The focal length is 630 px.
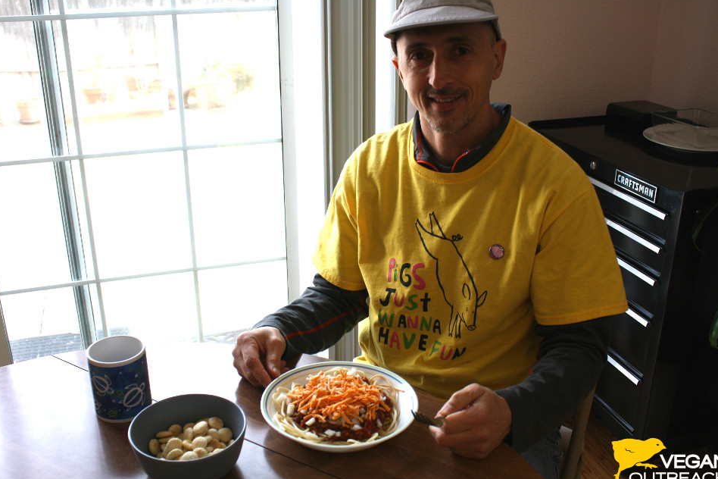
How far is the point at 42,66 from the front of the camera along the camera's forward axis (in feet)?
6.51

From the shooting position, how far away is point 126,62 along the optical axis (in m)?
2.05

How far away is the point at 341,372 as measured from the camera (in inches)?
44.9

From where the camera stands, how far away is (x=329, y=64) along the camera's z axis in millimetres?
1972

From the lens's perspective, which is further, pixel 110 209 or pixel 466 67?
pixel 110 209

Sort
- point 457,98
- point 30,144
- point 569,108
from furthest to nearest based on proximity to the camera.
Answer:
point 569,108
point 30,144
point 457,98

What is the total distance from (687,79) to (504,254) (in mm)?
1634

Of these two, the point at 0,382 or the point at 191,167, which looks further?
the point at 191,167

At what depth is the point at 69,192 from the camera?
7.00 feet

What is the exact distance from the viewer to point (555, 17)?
230cm

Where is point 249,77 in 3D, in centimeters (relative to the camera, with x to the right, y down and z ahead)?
(-38, -56, 221)

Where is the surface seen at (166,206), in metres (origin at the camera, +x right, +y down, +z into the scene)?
(-0.69, -0.12, 2.26)

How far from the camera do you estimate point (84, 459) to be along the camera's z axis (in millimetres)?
967

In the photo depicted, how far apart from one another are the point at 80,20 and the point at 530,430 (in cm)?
177

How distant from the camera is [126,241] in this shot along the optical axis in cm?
226

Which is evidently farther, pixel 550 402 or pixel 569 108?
pixel 569 108

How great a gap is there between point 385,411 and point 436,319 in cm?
30

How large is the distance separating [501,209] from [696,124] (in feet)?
4.13

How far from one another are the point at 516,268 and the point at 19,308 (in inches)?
71.0

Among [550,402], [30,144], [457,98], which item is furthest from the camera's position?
[30,144]

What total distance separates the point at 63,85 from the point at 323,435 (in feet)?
5.16

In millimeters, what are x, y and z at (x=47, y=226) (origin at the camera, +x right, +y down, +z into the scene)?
(-1059, -45, 2158)

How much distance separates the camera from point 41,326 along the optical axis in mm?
2264
